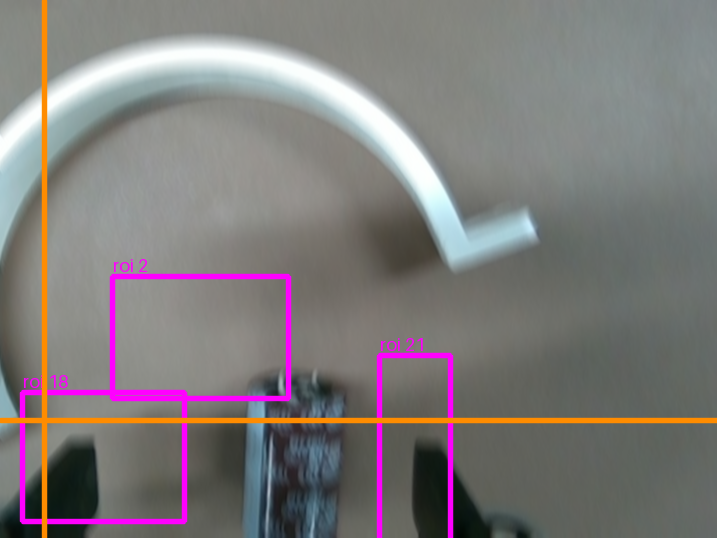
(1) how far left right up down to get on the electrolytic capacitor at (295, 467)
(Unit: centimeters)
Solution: right 1.2, up 0.8
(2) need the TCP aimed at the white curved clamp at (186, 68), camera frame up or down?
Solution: up
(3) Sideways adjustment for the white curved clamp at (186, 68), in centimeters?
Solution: left 1.9
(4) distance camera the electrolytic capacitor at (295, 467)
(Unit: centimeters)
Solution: 15.1
